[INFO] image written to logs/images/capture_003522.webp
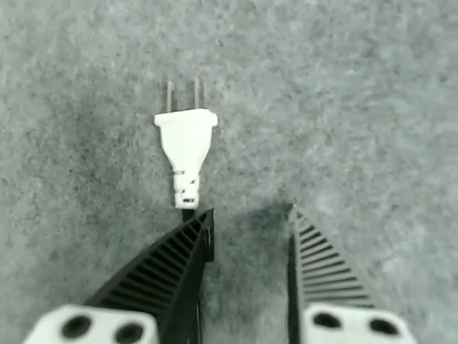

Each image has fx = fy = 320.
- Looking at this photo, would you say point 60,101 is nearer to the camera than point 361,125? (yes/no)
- No
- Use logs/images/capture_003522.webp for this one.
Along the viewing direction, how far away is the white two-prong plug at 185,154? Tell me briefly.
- Around 4.7 inches.
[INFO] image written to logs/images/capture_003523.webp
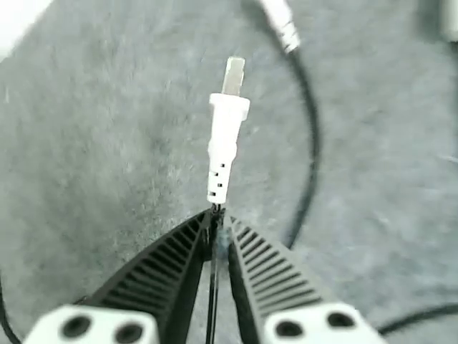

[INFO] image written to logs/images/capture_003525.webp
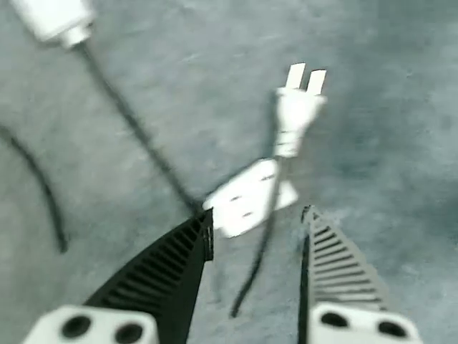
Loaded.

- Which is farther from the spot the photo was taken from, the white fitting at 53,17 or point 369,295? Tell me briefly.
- It's the white fitting at 53,17.
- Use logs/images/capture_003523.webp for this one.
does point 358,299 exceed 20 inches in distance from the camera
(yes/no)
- No
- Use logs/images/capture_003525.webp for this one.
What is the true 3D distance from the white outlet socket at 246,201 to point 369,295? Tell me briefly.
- Estimated: 4.4 inches.
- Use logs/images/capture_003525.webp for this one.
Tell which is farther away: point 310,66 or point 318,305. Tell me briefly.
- Point 310,66 sits farther back.
